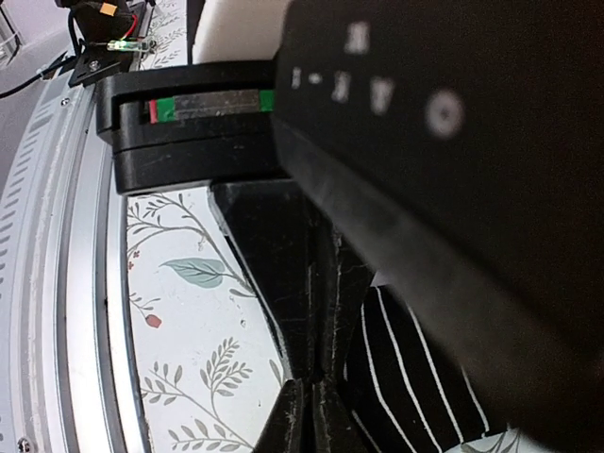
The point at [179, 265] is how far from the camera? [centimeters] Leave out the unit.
14.8

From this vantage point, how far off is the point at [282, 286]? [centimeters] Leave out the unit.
8.0

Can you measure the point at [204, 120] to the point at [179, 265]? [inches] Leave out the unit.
4.0

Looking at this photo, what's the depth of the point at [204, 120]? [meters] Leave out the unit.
0.063

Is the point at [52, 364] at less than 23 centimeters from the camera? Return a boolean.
True

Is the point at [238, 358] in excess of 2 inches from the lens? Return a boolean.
True

